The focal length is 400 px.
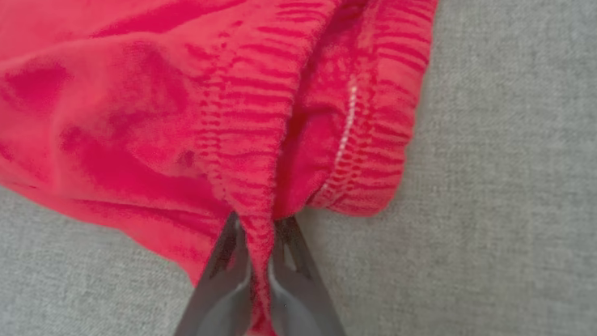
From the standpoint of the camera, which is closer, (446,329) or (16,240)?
(446,329)

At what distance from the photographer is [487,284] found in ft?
0.310

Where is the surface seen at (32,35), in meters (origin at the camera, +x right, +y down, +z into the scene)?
(-0.099, -0.050, 0.141)

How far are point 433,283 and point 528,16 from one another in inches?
3.19

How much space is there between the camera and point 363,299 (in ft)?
0.325

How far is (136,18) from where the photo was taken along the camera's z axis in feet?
0.427

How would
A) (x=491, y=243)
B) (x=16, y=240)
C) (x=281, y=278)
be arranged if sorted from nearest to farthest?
(x=281, y=278), (x=491, y=243), (x=16, y=240)

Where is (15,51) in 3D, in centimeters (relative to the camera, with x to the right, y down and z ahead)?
(-10.4, -4.3, 13.8)

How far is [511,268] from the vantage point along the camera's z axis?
0.095 meters

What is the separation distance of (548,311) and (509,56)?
0.067m

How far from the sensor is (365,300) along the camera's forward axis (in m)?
0.099

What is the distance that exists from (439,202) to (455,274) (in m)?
0.018

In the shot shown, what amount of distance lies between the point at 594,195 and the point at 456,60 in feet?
0.160

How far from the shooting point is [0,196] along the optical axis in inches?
5.36

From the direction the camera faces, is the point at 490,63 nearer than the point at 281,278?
No

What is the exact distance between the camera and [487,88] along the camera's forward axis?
11.1 centimetres

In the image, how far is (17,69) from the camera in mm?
131

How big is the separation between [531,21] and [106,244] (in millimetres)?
142

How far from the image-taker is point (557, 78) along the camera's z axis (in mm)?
108

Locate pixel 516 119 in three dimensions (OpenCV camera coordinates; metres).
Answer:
(0.056, -0.013, 0.106)

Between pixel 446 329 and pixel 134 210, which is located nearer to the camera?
pixel 446 329

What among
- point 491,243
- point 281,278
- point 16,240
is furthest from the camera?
point 16,240

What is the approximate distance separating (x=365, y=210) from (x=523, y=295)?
0.040 metres
